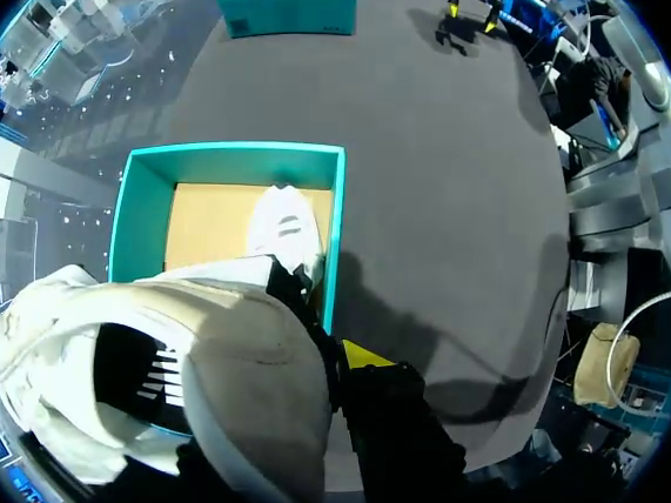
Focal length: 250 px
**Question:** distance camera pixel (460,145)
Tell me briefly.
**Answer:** Close to 16.5 inches.

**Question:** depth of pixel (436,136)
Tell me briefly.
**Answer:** Around 16.3 inches.

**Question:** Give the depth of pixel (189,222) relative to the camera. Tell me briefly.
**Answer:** 14.6 inches.

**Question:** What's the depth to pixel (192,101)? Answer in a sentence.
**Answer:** It's 15.3 inches away.

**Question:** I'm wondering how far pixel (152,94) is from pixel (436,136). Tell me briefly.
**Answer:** Straight line: 25.7 inches.

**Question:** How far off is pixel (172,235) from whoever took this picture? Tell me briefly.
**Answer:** 14.5 inches or so.

